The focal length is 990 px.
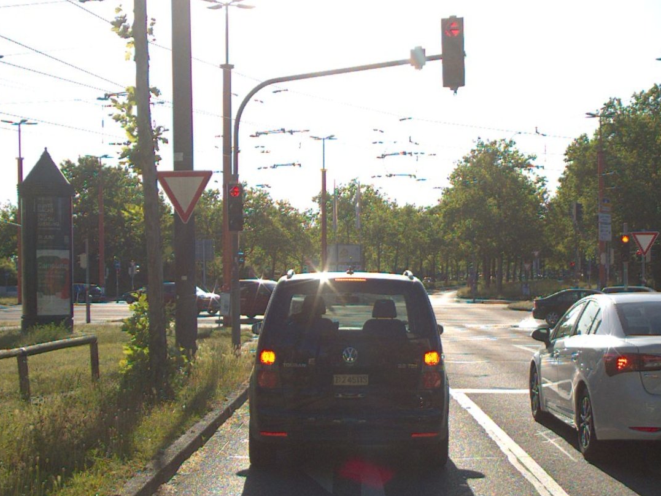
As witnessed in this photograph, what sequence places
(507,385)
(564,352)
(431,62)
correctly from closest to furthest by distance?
(564,352)
(507,385)
(431,62)

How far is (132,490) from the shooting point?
6823 mm

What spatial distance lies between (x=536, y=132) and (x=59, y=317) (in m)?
17.0

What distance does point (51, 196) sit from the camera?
3015 cm

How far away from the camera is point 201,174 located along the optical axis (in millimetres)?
14578

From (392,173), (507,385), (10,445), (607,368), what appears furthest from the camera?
(392,173)

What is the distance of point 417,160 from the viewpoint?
3656 centimetres

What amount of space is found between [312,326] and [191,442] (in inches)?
63.0

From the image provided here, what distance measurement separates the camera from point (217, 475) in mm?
8016

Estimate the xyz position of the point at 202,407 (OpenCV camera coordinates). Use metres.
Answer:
(-1.43, 1.71, 11.12)

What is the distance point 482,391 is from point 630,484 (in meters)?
6.82

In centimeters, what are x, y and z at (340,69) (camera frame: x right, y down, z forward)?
(18, -303, 1774)

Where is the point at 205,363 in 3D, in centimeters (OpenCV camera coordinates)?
(-175, 155, 1393)

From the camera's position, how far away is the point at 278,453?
8427mm

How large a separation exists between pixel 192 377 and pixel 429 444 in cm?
595

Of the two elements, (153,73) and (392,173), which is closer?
(153,73)

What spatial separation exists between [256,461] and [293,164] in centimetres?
2462

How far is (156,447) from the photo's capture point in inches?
329

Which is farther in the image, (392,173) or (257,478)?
(392,173)

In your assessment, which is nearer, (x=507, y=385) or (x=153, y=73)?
(x=153, y=73)

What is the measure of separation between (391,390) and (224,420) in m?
3.38

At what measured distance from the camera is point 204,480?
7.80 meters

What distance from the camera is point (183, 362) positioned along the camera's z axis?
1271 centimetres
